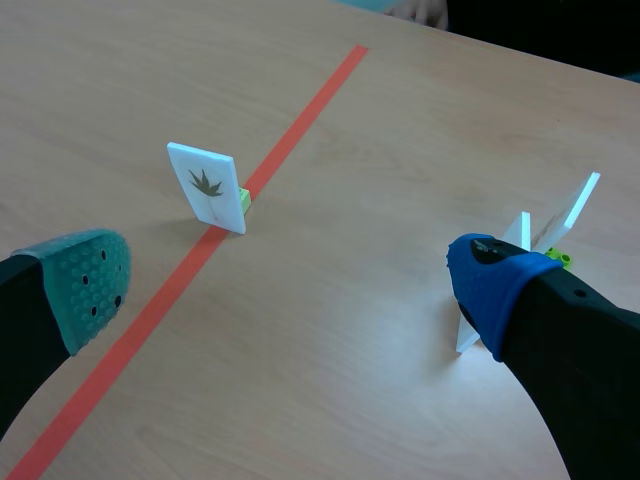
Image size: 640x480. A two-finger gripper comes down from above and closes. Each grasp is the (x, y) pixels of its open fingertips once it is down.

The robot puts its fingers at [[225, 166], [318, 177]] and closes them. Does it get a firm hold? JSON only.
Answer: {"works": false, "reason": "slips"}

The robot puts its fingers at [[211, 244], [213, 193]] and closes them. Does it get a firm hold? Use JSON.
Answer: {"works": false, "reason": "misses"}

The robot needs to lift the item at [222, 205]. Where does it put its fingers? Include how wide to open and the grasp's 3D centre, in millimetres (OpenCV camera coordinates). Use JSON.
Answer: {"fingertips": [[164, 165], [253, 191]], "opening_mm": 82, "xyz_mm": [-98, -49, 323]}

